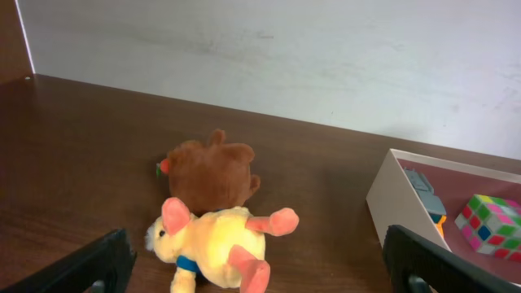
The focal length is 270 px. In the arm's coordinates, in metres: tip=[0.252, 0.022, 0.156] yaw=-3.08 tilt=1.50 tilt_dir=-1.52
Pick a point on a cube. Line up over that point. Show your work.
Cube: at (487, 222)
Spot straight below the gripper: below the picture
Error right in the picture ≈ 0.318 m
Error up in the picture ≈ 0.178 m
Picture right, in the arm's axes = (cos(yaw), sin(yaw)) = (cos(-3.08), sin(-3.08)) = (-0.998, -0.062)
Picture up, in the arm's axes = (-sin(yaw), cos(yaw)) = (0.062, -0.998)
Move = error right × picture right + error up × picture up = 0.318 × (-0.998, -0.062) + 0.178 × (0.062, -0.998) = (-0.306, -0.197) m
Target = tip + move = (0.252, 0.022) + (-0.306, -0.197) = (-0.054, -0.175) m
Length of the move = √((-0.306)² + (-0.197)²) = 0.364 m
Lined up to begin with (within 0.02 m)? 0.364 ≥ 0.02, so no
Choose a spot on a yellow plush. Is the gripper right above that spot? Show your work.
Yellow plush: at (214, 243)
Spot straight below the gripper: below the picture
Error right in the picture ≈ -0.020 m
Error up in the picture ≈ 0.083 m
Picture right, in the arm's axes = (cos(yaw), sin(yaw)) = (cos(-3.08), sin(-3.08)) = (-0.998, -0.062)
Picture up, in the arm's axes = (-sin(yaw), cos(yaw)) = (0.062, -0.998)
Move = error right × picture right + error up × picture up = -0.020 × (-0.998, -0.062) + 0.083 × (0.062, -0.998) = (0.025, -0.082) m
Target = tip + move = (0.252, 0.022) + (0.025, -0.082) = (0.277, -0.060) m
Length of the move = √(0.025² + (-0.082)²) = 0.086 m
Lined up (within 0.02 m)? 0.086 ≥ 0.02, so no
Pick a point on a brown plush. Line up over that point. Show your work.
Brown plush: at (212, 182)
Spot straight below the gripper: below the picture
Error right in the picture ≈ -0.034 m
Error up in the picture ≈ 0.164 m
Picture right, in the arm's axes = (cos(yaw), sin(yaw)) = (cos(-3.08), sin(-3.08)) = (-0.998, -0.062)
Picture up, in the arm's axes = (-sin(yaw), cos(yaw)) = (0.062, -0.998)
Move = error right × picture right + error up × picture up = -0.034 × (-0.998, -0.062) + 0.164 × (0.062, -0.998) = (0.044, -0.162) m
Target = tip + move = (0.252, 0.022) + (0.044, -0.162) = (0.296, -0.140) m
Length of the move = √(0.044² + (-0.162)²) = 0.168 m
Lined up to begin with (within 0.02 m)? 0.168 ≥ 0.02, so no
